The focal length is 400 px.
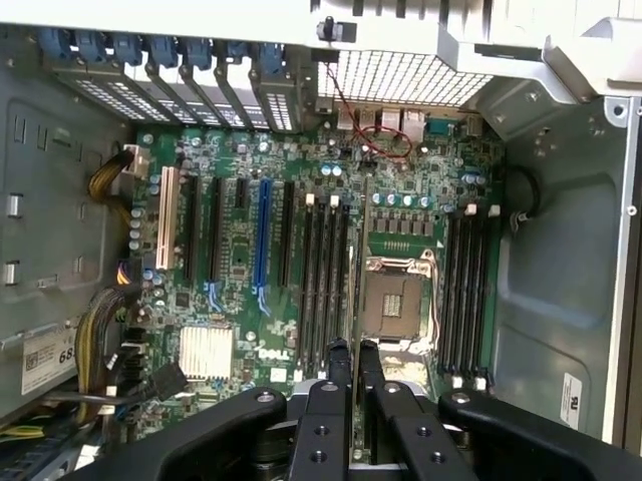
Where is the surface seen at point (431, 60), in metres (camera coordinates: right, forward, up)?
(0.066, 0.231, 0.109)

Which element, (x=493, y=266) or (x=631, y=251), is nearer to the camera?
(x=631, y=251)

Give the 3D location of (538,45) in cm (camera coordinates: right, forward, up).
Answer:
(11.7, 21.0, 10.8)

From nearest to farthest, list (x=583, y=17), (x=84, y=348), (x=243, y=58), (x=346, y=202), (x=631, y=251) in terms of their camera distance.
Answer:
(x=631, y=251)
(x=243, y=58)
(x=84, y=348)
(x=346, y=202)
(x=583, y=17)

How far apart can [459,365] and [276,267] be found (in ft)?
0.599

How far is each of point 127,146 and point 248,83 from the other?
0.136 m

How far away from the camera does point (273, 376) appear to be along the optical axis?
34.5 centimetres

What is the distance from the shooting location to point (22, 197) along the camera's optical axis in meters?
0.224

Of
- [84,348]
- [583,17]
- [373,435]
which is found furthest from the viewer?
[583,17]

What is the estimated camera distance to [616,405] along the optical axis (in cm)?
19.9

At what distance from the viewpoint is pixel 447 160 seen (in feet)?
1.136

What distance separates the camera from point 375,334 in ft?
1.130

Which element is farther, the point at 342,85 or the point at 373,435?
the point at 342,85

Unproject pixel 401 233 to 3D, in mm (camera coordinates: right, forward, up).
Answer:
(71, 345, 10)

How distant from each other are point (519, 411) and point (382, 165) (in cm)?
27.2

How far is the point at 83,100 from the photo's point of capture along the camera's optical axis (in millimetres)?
275

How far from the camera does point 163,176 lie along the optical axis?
0.327 metres

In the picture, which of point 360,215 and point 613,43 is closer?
point 613,43

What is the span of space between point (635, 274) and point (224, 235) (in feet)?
0.933

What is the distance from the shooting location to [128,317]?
0.324 m

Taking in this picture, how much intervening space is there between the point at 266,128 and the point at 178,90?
8.9 cm

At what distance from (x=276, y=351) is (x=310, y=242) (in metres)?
0.100

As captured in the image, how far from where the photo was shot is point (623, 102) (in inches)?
7.82
